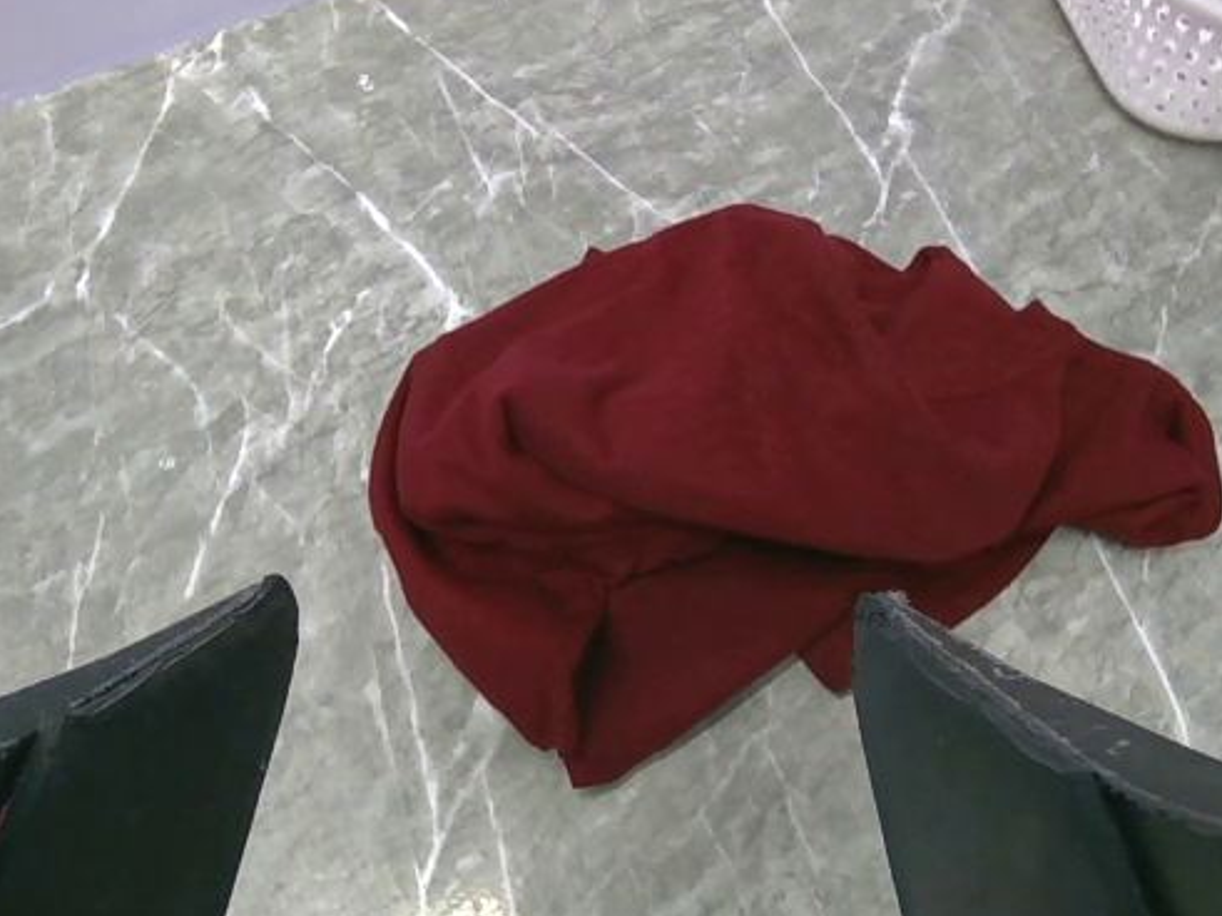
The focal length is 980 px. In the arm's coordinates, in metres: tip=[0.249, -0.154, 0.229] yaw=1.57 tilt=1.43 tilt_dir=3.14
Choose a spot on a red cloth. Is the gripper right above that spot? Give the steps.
Red cloth: pixel (648, 476)
Going straight down, the gripper lands at: (587, 880)
Error right in the picture ~ 0.019 m
Error up in the picture ~ 0.117 m
Picture right, in the arm's axes = (cos(yaw), sin(yaw)) = (cos(1.57), sin(1.57)) = (0.001, 1.000)
Picture up, in the arm's axes = (-sin(yaw), cos(yaw)) = (-1.000, 0.001)
Move = error right * picture right + error up * picture up = 0.019 * (0.001, 1.000) + 0.117 * (-1.000, 0.001) = (-0.117, 0.019) m
Goal = tip + move = (0.249, -0.154) + (-0.117, 0.019) = (0.132, -0.135) m
Distance to move = sqrt((-0.117)**2 + 0.019**2) = 0.119 m
Lined up (within 0.02 m)? 0.119 >= 0.02, so no
